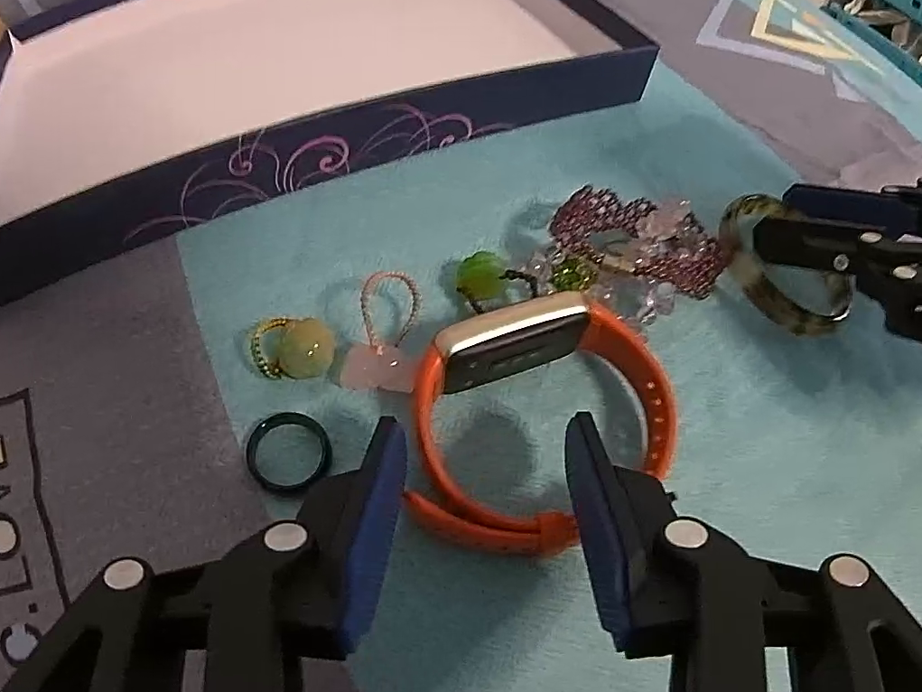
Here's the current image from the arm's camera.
<question>To bring the dark blue shallow box @ (8,260) to the orange watch, should the robot move it toward the left or the right side of the image?</question>
<answer>Right</answer>
<question>Answer right or left: where is the dark blue shallow box @ (8,260) relative to the green charm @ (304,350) in the photo?</question>
<answer>Left</answer>
<question>Is the green charm wider than what fits between fingers that open to 4 centimetres? True or false?</question>
<answer>False</answer>
